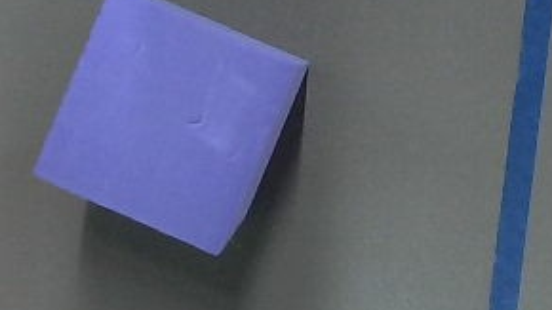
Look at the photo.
**Question:** Does the purple block located at (177, 101) measure less than 5 centimetres from side to side? Answer yes or no.
**Answer:** no

